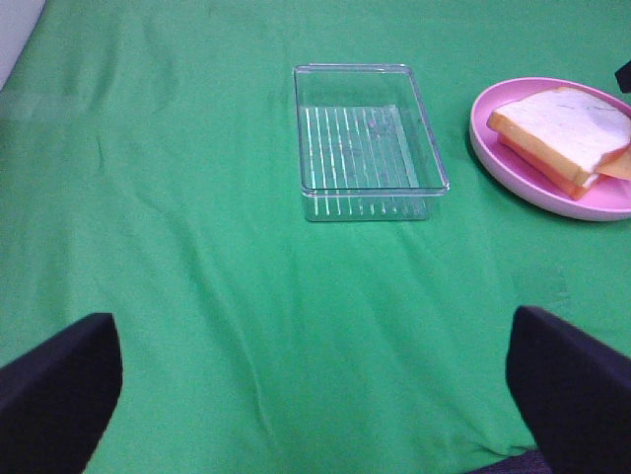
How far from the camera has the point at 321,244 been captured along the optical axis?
44.5 centimetres

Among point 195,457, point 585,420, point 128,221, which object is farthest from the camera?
point 128,221

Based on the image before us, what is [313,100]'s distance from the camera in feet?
1.870

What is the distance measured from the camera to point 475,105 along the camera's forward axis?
0.542 metres

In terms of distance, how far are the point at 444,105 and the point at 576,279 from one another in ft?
0.834

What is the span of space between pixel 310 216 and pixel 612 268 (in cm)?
28.1

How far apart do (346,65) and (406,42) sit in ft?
0.536

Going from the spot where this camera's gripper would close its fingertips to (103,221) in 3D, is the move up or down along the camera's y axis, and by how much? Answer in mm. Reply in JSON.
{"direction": "up", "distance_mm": 26}

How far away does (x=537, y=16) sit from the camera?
74.0 centimetres

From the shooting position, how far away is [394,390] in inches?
14.32

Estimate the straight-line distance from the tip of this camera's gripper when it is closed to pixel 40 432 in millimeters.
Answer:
59

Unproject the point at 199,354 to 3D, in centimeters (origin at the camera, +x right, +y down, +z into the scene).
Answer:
(-8.7, 10.6, 37.2)

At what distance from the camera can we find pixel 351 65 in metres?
0.551

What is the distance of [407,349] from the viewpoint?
1.263ft

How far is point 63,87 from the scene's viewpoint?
562 mm

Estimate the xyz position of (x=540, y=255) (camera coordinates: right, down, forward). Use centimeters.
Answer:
(21.0, 3.7, 45.3)

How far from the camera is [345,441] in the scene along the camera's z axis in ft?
1.112

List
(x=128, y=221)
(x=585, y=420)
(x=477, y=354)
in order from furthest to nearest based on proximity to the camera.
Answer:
(x=128, y=221) → (x=477, y=354) → (x=585, y=420)

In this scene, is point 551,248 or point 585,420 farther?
point 551,248

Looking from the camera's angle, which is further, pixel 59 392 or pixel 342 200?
pixel 342 200

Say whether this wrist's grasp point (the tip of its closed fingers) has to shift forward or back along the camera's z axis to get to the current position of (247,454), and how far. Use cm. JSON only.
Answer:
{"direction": "forward", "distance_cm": 20.9}

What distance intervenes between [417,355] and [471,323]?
57 millimetres

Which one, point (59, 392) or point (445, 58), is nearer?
point (59, 392)

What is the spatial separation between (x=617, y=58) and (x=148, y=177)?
2.101ft

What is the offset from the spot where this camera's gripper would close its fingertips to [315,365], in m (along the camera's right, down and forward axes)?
(0.002, 0.083, 0.251)

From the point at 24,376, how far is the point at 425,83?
0.593 m

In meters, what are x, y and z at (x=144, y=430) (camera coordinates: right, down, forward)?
(-0.116, 0.147, 0.335)
